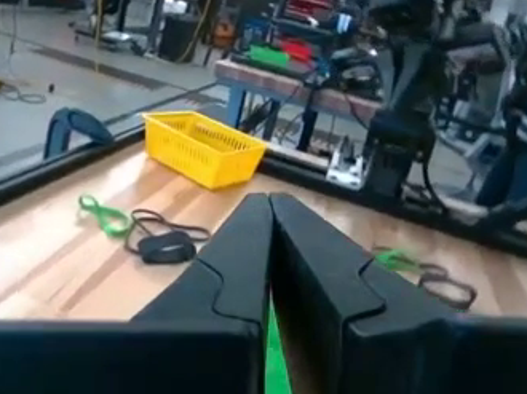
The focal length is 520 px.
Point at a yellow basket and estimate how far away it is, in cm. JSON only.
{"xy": [192, 142], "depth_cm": 66.8}
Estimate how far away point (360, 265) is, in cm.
7.2
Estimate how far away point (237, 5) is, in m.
5.472
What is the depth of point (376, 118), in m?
0.735
